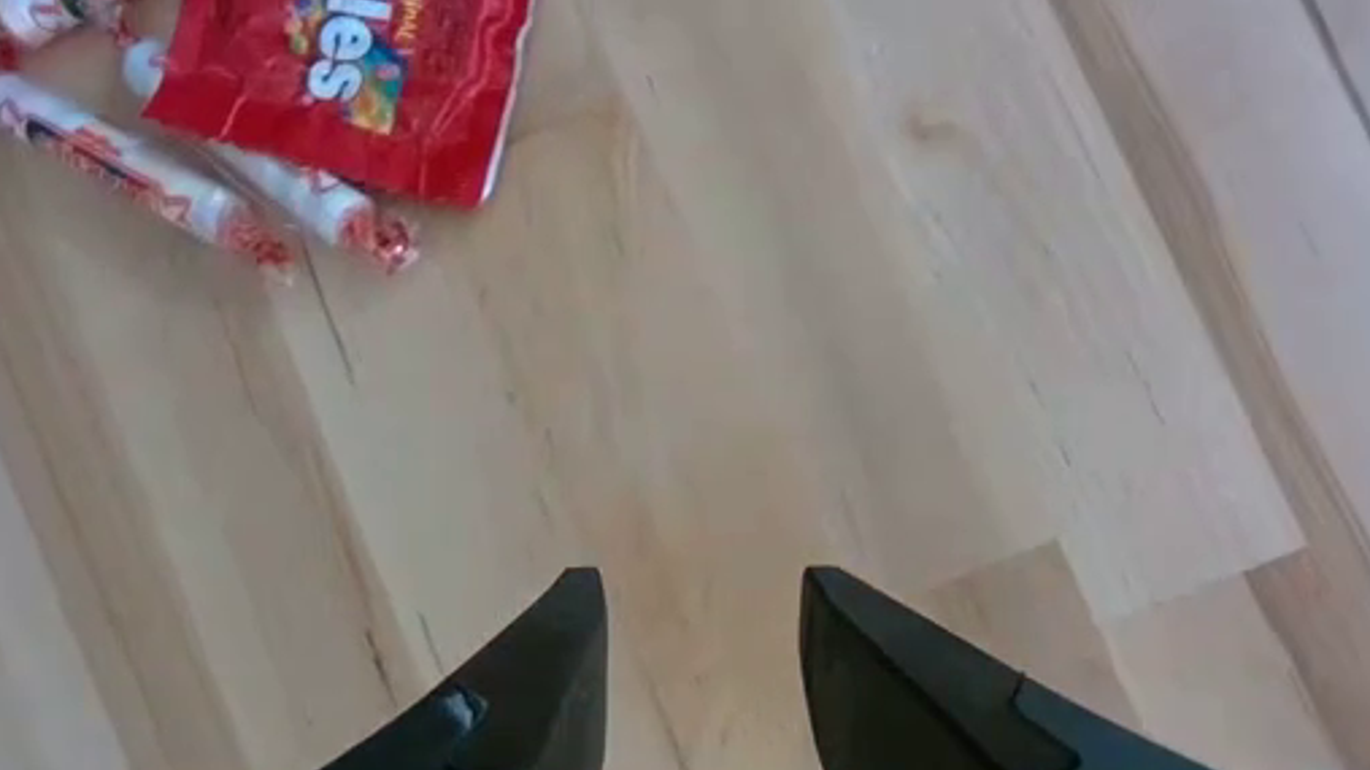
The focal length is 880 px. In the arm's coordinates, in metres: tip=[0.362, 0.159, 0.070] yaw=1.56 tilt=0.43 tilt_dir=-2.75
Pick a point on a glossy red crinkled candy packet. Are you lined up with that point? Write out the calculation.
Glossy red crinkled candy packet: at (341, 77)
Where the gripper would land: (756, 567)
Offset right in the picture ≈ -0.085 m
Offset up in the picture ≈ 0.102 m
Picture right, in the arm's axes = (cos(yaw), sin(yaw)) = (cos(1.56), sin(1.56)) = (0.011, 1.000)
Picture up, in the arm's axes = (-sin(yaw), cos(yaw)) = (-1.000, 0.011)
Move = offset right × picture right + offset up × picture up = -0.085 × (0.011, 1.000) + 0.102 × (-1.000, 0.011) = (-0.103, -0.084) m
Goal = tip + move = (0.362, 0.159) + (-0.103, -0.084) = (0.259, 0.075) m
Length of the move = √((-0.103)² + (-0.084)²) = 0.133 m
Lined up (within 0.02 m)? 0.133 ≥ 0.02, so no
